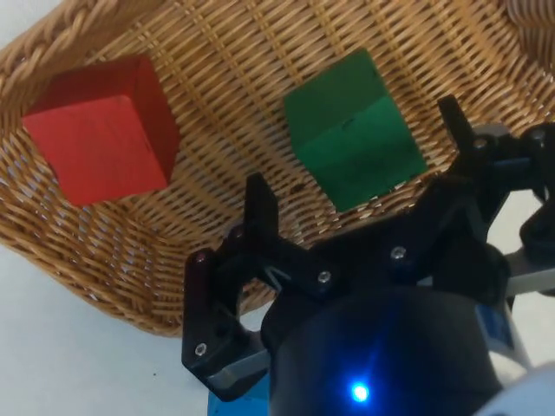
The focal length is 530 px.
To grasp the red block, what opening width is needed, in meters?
about 0.067 m
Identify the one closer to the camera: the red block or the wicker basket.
the red block
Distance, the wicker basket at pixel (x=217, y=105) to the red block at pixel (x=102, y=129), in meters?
about 0.073 m
